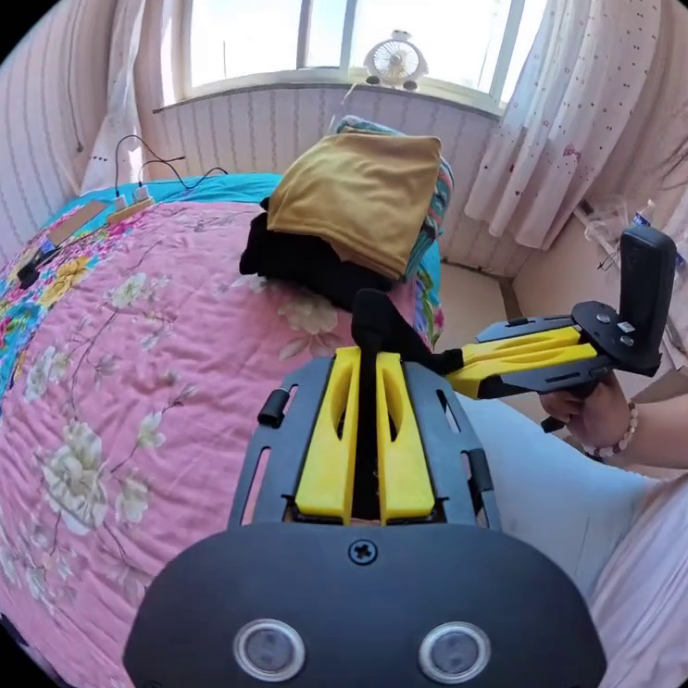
Q: Given the spot at (218, 426) and the spot at (344, 193), return the one closer to the camera.
(1) the spot at (218, 426)
(2) the spot at (344, 193)
A: (1)
Q: Depth of the spot at (203, 254) from the viewer?
(1) 91 centimetres
(2) 57 centimetres
(3) 35 centimetres
(4) 22 centimetres
A: (2)
Q: Please report the distance between the lens and the spot at (485, 219).
(1) 26 centimetres
(2) 44 centimetres
(3) 125 centimetres
(4) 74 centimetres
A: (3)
Q: Which of the two, the spot at (494, 307) or the spot at (368, 257), is further from the camera?
(1) the spot at (368, 257)
(2) the spot at (494, 307)
A: (2)
